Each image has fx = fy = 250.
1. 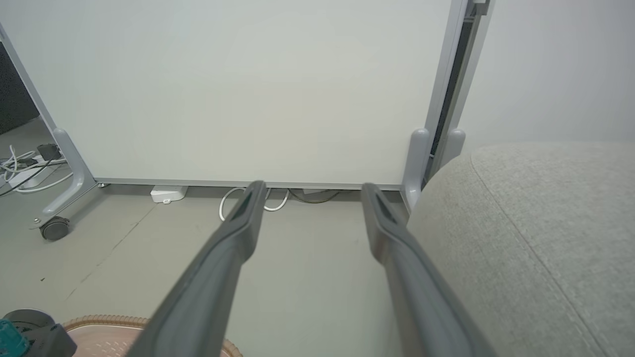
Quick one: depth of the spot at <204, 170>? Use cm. 68.8 centimetres
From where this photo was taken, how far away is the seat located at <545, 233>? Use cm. 16.8 centimetres
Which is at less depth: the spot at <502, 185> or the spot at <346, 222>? the spot at <502, 185>
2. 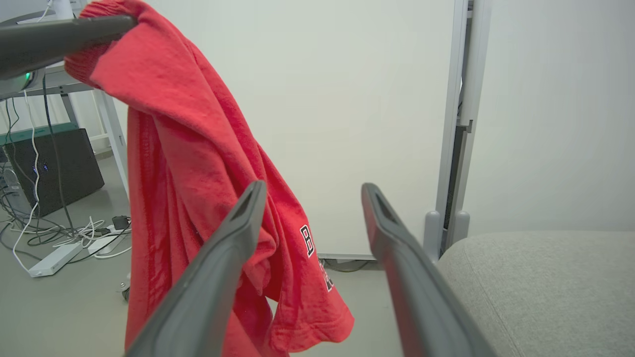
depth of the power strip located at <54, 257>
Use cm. 99.8 centimetres
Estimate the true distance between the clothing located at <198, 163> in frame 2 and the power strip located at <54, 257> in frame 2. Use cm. 141.5 centimetres
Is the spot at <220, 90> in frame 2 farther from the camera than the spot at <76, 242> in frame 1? no
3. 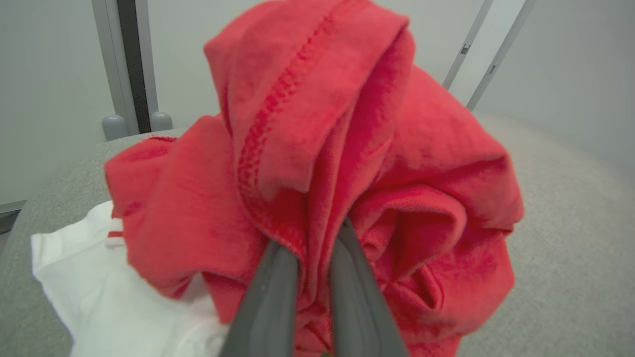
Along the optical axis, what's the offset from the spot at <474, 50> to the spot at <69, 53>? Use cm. -53.5 centimetres
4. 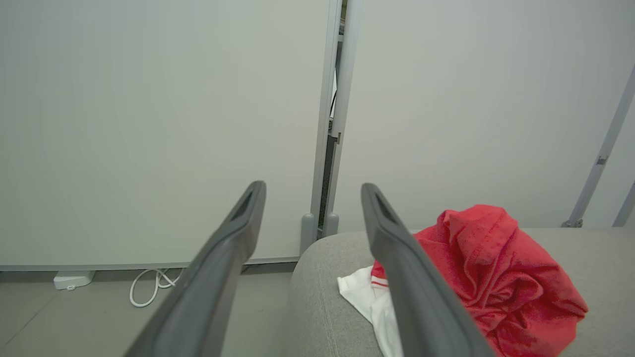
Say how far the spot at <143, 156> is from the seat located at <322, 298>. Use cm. 57.7 centimetres
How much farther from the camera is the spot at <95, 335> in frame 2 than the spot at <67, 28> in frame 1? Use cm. 17.1 centimetres
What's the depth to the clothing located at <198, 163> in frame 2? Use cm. 13.6 centimetres
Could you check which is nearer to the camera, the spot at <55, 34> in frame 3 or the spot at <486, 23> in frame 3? the spot at <55, 34> in frame 3
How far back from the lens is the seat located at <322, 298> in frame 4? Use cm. 34.7 centimetres
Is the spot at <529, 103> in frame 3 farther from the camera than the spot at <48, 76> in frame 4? yes
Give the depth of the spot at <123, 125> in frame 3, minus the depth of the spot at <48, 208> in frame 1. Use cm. -16.1 centimetres
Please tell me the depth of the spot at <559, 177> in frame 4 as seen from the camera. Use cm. 91.6 centimetres
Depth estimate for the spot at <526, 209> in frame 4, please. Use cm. 94.6 centimetres
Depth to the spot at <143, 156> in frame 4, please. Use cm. 62.2 centimetres
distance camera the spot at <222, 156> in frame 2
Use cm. 14.0 centimetres
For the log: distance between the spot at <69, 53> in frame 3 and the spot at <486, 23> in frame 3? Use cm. 116.9 centimetres
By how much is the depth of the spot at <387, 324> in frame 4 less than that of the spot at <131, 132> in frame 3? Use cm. 22.6 centimetres
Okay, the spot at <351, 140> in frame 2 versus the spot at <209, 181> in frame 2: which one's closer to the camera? the spot at <209, 181> in frame 2
